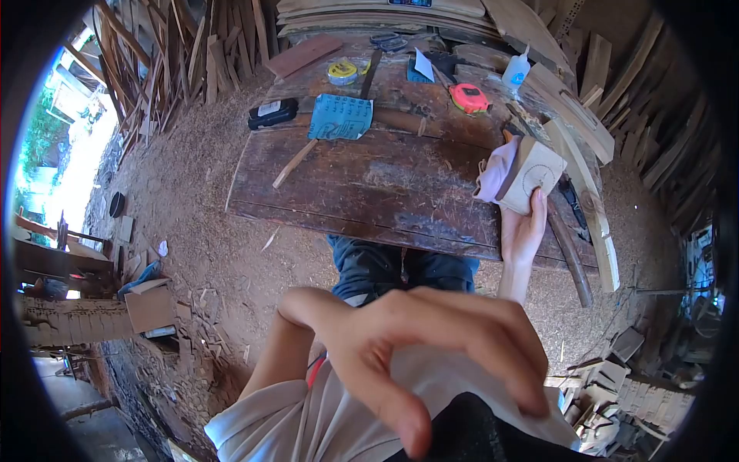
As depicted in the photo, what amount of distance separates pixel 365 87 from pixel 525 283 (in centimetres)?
45.6

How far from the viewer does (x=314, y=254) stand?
4.094 ft

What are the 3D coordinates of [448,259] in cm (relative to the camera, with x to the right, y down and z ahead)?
(19.8, 6.7, 60.1)

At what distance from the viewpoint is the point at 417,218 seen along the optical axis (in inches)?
14.33

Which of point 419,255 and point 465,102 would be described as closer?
point 465,102

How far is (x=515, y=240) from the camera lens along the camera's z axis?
1.007 feet

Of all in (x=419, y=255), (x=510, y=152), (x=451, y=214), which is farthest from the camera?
(x=419, y=255)

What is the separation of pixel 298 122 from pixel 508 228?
16.11 inches

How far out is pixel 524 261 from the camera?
0.292 meters

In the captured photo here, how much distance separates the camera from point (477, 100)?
0.366m

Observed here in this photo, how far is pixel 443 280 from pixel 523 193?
0.335 meters

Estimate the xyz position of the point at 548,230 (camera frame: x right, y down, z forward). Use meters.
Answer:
(0.323, -0.009, 0.348)

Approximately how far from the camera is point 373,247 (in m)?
0.605

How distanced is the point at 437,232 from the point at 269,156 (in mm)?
321

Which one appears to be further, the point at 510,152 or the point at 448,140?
the point at 448,140

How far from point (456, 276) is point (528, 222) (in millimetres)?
302

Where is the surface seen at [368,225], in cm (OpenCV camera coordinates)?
(-0.8, -1.5, 36.0)

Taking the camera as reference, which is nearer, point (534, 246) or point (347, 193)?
point (534, 246)

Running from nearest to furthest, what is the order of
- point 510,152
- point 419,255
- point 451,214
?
point 510,152 → point 451,214 → point 419,255

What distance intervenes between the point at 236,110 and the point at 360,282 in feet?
5.404

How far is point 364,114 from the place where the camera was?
1.197ft

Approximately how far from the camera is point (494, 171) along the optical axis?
0.805 ft

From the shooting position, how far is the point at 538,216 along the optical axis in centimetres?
25.5
